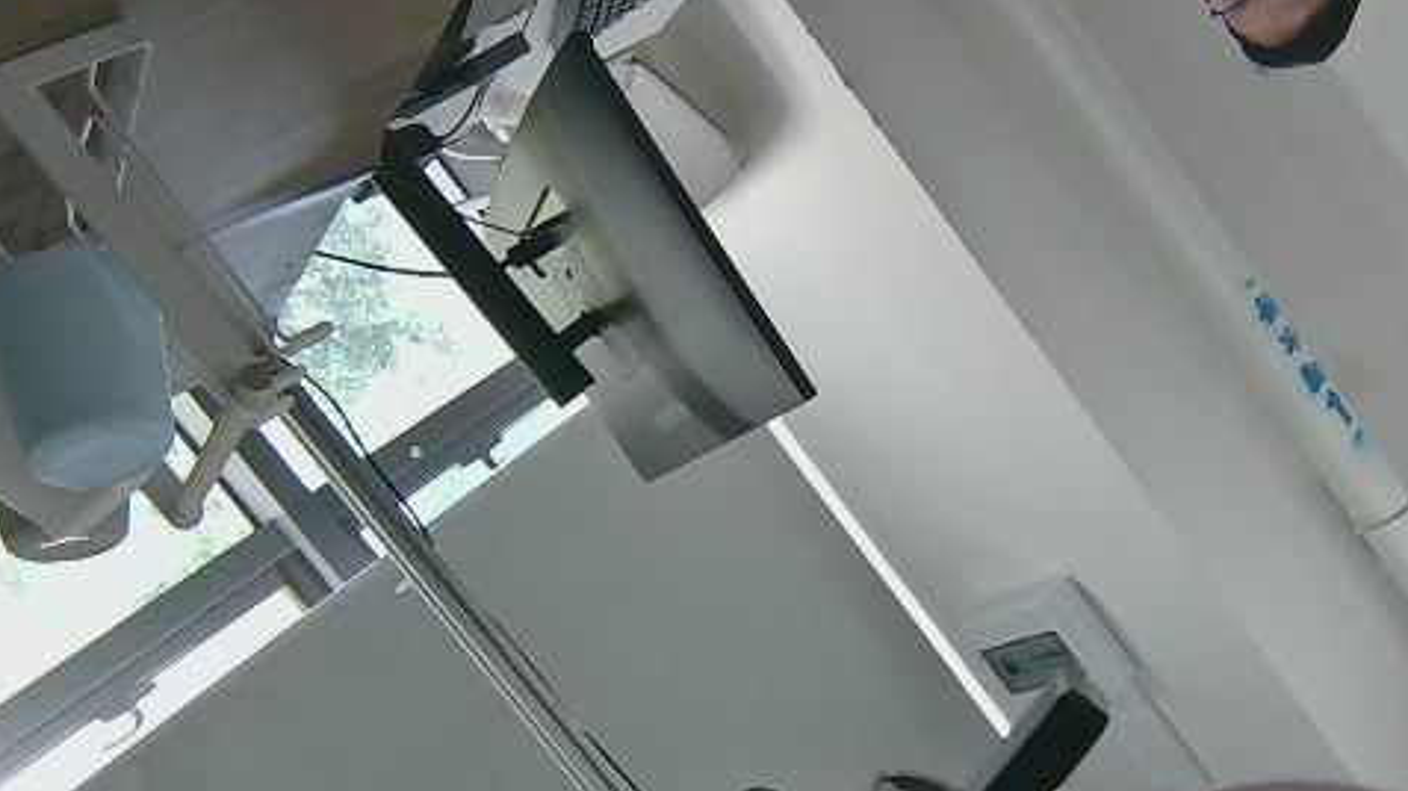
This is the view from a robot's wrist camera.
in the frame, does the monitor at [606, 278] sit left or right of the large white plastic cup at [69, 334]?
Answer: right
With respect to the large white plastic cup, where is the monitor in depth from the camera: farther or closer?
Answer: farther
